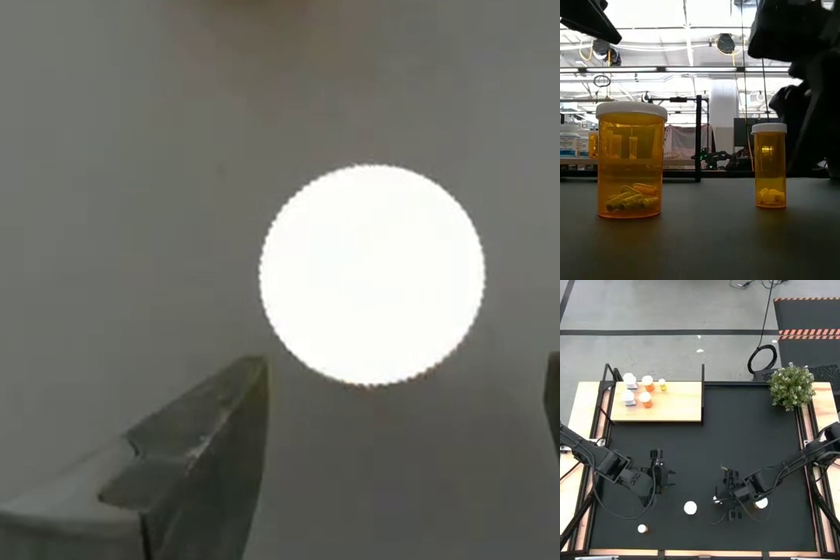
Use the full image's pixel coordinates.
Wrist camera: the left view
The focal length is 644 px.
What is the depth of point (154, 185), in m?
0.15
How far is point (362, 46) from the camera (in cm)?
15.0
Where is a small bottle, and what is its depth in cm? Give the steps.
Location: (372, 274)
Edge pixels: (259, 276), (485, 276)
Size in the image = 485 − 259 = 226 px
Real size ≈ 2.8 cm
Depth = focal length × real size ÷ size in the image = 644 × 2.8 ÷ 226 = 8.0 cm
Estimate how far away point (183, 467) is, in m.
0.07
